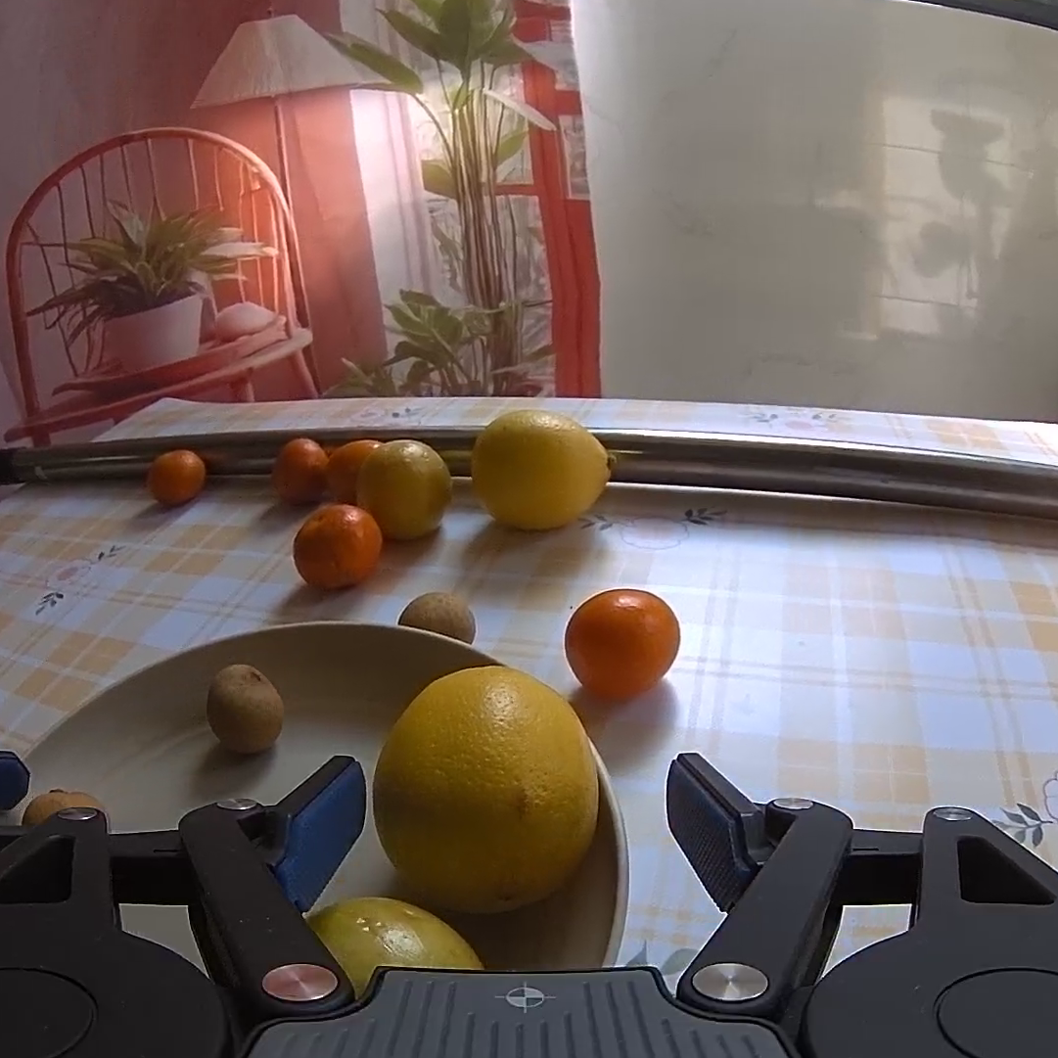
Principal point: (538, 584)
x, y, z in cm of the large lemon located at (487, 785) relative to the camera (x right, y down, z forward)?

-0.6, 4.0, 15.1

Along the camera axes (x right, y down, z forward), how far is the tangerine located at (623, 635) from the camera in each direction? Give signed values in cm.

3.4, 1.2, 23.2

